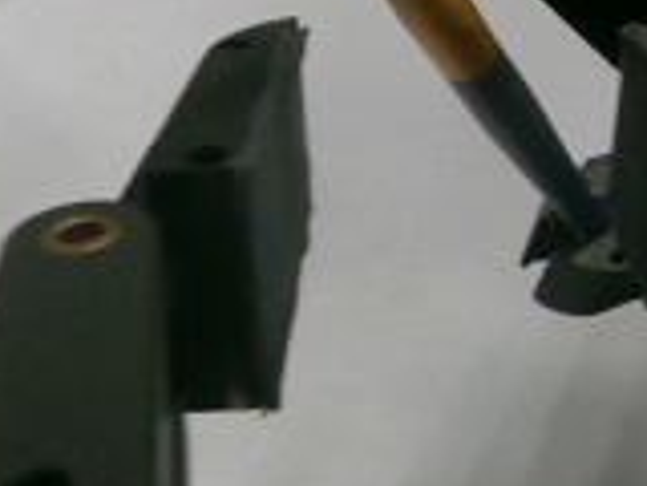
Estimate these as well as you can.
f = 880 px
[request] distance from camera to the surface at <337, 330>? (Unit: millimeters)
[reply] It's about 297 millimeters away.
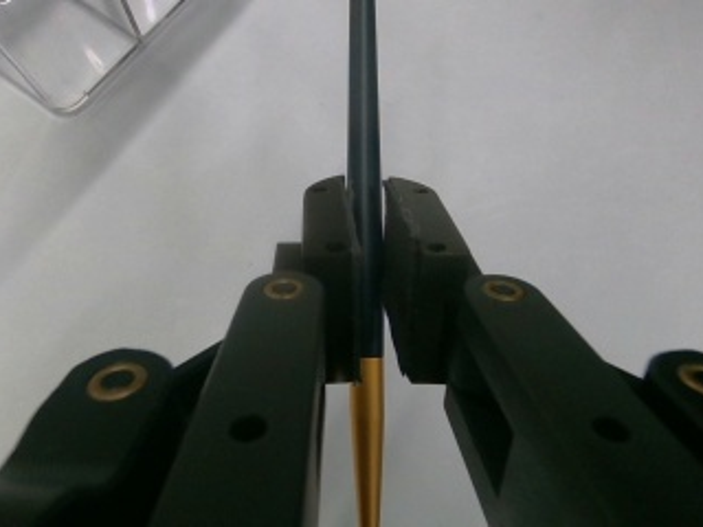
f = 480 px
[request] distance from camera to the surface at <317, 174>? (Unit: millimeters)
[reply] It's about 184 millimeters away.
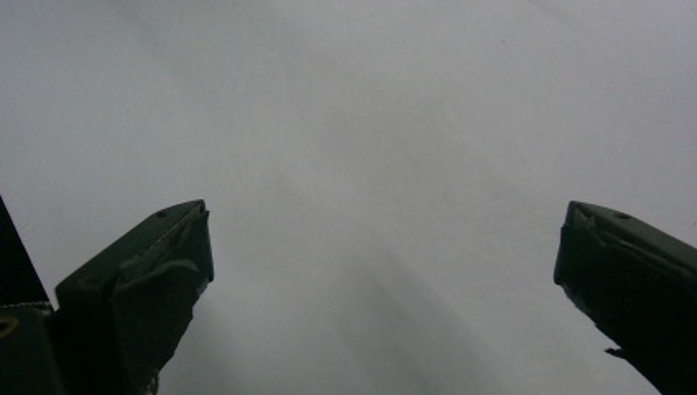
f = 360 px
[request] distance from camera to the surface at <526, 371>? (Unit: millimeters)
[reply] It's about 136 millimeters away.
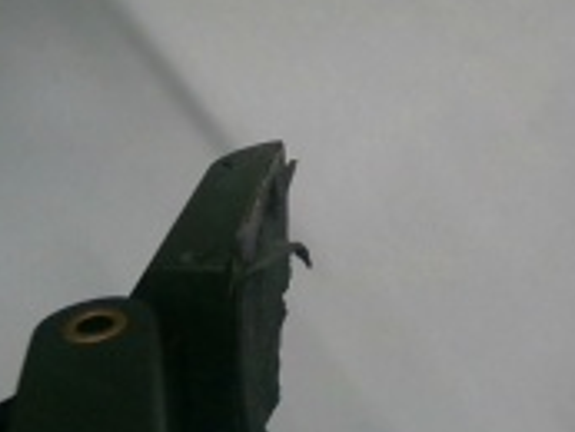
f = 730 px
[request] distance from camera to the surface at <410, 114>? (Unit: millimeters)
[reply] It's about 240 millimeters away.
